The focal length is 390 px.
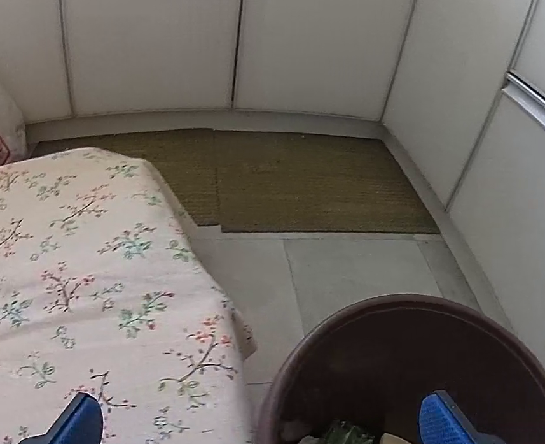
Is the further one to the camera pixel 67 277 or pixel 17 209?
pixel 17 209

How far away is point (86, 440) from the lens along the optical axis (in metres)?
0.084

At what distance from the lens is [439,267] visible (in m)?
0.757

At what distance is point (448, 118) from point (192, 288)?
2.142 feet

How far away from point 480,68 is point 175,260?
633 millimetres

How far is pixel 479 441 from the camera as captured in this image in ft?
0.243

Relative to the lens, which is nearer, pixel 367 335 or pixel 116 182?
pixel 367 335

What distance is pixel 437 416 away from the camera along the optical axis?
91 mm

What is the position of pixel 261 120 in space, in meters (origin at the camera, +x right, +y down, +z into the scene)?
(-0.027, -0.268, 1.014)

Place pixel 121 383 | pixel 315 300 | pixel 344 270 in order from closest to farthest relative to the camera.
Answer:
pixel 121 383 → pixel 315 300 → pixel 344 270

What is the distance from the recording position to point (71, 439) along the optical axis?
76 millimetres

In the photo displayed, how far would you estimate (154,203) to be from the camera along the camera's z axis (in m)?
0.398

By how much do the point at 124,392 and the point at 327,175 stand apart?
30.21 inches

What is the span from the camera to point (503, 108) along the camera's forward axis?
1.863 ft

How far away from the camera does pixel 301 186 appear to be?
88.8 cm

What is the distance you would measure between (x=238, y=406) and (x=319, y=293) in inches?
16.95

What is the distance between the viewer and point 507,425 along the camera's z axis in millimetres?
275

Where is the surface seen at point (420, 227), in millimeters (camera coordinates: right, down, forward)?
(332, 4, 845)

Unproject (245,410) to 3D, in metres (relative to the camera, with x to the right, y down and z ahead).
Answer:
(-0.019, 0.131, 0.252)

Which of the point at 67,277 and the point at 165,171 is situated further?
the point at 165,171

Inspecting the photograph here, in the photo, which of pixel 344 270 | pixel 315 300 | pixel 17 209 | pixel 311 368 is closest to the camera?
pixel 311 368

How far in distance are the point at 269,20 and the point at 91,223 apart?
0.669 metres

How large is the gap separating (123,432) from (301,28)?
872 mm
